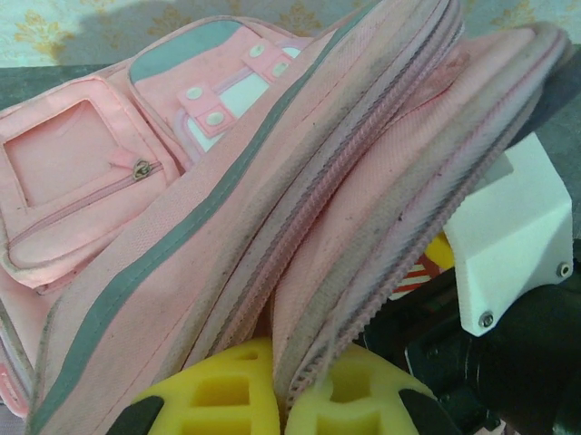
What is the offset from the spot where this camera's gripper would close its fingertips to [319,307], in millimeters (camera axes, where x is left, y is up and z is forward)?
(-5, 18, -26)

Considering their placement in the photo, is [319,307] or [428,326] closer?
[319,307]

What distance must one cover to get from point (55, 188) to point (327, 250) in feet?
0.840

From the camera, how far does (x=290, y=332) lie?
0.069 m

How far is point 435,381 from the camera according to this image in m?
0.126

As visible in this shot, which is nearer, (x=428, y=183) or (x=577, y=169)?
(x=428, y=183)

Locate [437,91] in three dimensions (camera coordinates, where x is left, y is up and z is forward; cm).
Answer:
(-3.3, 2.7, 7.7)

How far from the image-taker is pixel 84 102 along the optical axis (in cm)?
28.5

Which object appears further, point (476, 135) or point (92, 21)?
point (92, 21)

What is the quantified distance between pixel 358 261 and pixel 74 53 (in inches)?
18.91

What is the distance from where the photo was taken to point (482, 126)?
70mm

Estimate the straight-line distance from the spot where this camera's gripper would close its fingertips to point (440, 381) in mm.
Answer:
68

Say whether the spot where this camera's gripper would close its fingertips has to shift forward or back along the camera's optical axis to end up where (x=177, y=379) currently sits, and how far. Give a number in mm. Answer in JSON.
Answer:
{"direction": "back", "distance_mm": 25}

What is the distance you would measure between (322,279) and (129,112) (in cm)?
26.7

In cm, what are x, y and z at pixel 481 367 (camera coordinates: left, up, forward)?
(-6.7, -5.1, 12.1)

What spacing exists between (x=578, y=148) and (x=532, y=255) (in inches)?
15.91

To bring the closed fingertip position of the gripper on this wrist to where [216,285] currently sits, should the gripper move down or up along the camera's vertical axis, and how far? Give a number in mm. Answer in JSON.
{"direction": "up", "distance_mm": 19}

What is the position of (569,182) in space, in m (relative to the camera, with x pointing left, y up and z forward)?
(-0.308, 0.039, 0.384)

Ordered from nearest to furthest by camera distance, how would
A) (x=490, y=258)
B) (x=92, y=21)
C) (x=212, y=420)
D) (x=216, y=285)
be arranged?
1. (x=212, y=420)
2. (x=216, y=285)
3. (x=490, y=258)
4. (x=92, y=21)

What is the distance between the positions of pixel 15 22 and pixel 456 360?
0.503 m

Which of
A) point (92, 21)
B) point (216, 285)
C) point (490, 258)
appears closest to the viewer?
point (216, 285)

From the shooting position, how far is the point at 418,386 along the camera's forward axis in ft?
0.211

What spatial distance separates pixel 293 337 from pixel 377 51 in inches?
2.51

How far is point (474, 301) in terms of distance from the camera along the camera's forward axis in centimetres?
11.0

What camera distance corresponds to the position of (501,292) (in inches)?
4.47

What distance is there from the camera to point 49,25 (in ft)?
1.266

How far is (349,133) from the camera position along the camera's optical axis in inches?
3.02
